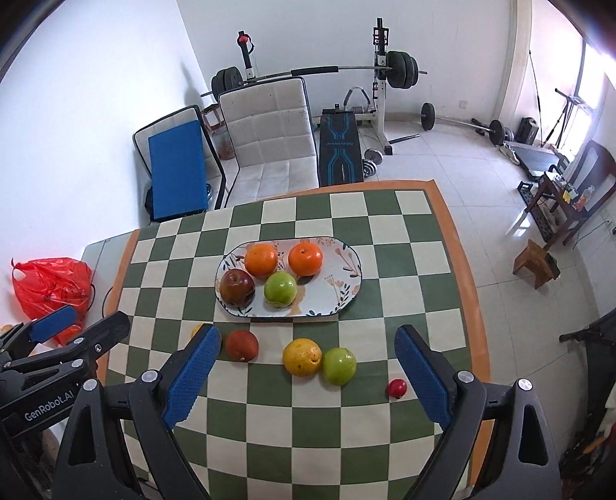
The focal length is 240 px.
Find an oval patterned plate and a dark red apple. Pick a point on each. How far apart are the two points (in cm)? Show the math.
Oval patterned plate: at (323, 294), depth ≈ 42.4 cm
Dark red apple: at (236, 284), depth ≈ 39.5 cm
Gap in the image plane ≈ 15.3 cm
Depth gap = 42.4 - 39.5 = 2.9 cm
Straight-line distance = sqrt(gap in the image plane^2 + depth gap^2) = sqrt(15.3^2 + 2.9^2) = 15.6 cm
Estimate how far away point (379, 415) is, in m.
0.313
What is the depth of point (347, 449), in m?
0.291
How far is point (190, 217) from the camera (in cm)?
58.7
